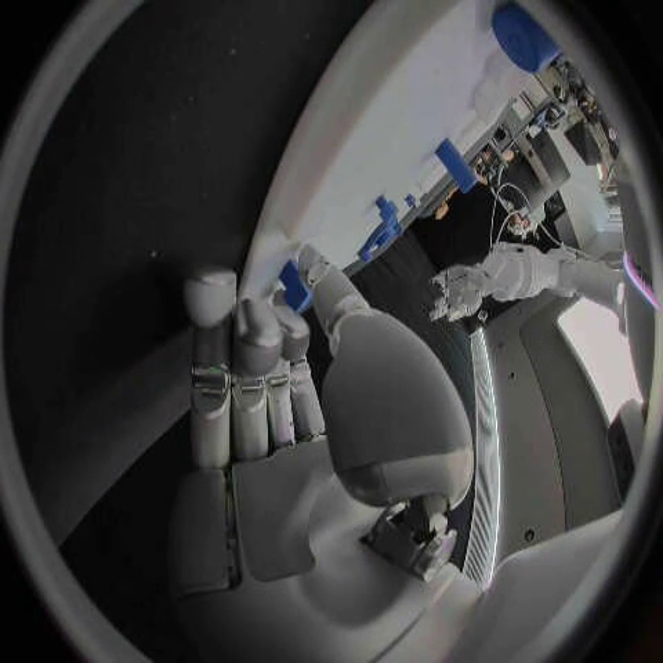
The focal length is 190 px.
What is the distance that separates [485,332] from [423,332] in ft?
5.95

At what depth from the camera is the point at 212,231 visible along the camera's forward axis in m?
0.07

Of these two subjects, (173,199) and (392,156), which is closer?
(173,199)

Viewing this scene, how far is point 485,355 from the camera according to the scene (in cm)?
193.8

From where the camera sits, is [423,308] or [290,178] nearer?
[290,178]

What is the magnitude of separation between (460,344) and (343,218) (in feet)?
8.02

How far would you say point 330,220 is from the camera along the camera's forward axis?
0.10 m

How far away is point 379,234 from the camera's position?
24.4 centimetres

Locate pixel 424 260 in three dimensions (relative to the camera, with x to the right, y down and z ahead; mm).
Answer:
(1384, -798, 2331)

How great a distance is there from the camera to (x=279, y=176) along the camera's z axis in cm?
6.2

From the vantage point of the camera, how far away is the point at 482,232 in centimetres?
189.3

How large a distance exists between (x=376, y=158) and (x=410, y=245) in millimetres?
2558

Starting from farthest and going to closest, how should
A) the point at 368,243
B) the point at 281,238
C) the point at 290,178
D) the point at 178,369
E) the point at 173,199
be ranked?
the point at 368,243 → the point at 178,369 → the point at 281,238 → the point at 290,178 → the point at 173,199

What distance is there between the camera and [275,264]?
11.6cm

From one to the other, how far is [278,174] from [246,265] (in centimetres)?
4.6

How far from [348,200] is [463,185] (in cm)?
11.3

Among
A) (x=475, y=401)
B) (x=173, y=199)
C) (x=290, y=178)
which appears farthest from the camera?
(x=475, y=401)

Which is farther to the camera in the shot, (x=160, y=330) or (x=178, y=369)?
(x=178, y=369)

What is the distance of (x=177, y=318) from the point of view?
84mm

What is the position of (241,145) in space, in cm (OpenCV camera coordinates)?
(-2.8, -4.8, 4.5)

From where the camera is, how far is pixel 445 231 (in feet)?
7.34

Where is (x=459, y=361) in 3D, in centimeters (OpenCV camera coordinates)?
(144.8, 26.1, 171.2)
